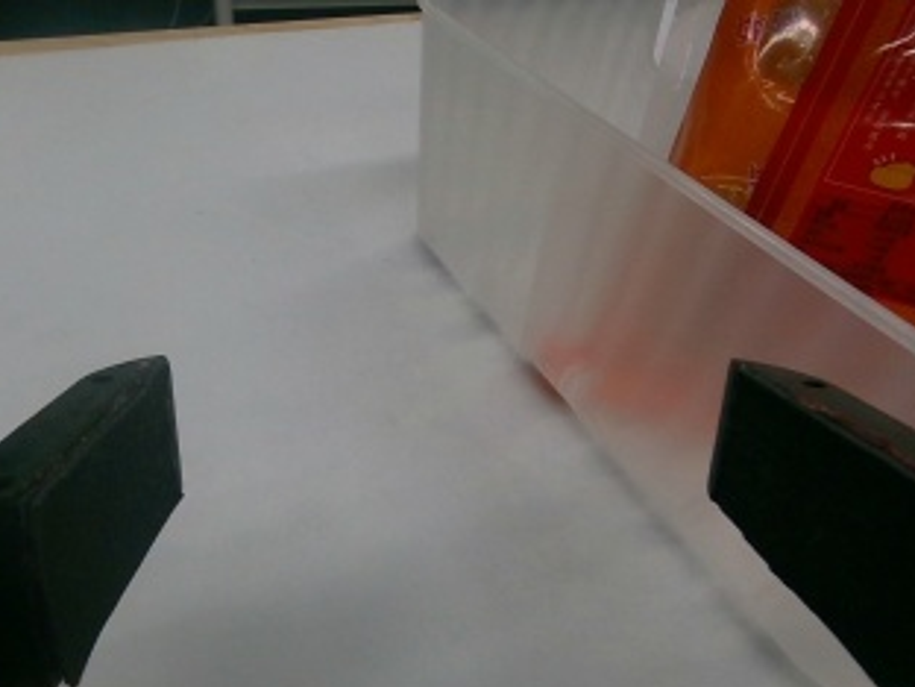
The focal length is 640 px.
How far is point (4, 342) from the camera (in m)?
0.21
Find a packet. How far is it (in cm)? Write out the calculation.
Pixel: (769, 30)
Opposite edges: (704, 66), (789, 104)
Apparent size = √((789 - 704)² + (104 - 66)²) = 93 px
Real size ≈ 2.7 cm
Depth = focal length · real size / apparent size = 640 · 2.7 / 93 = 18.6 cm
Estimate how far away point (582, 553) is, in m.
0.17
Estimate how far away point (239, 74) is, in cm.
35.8
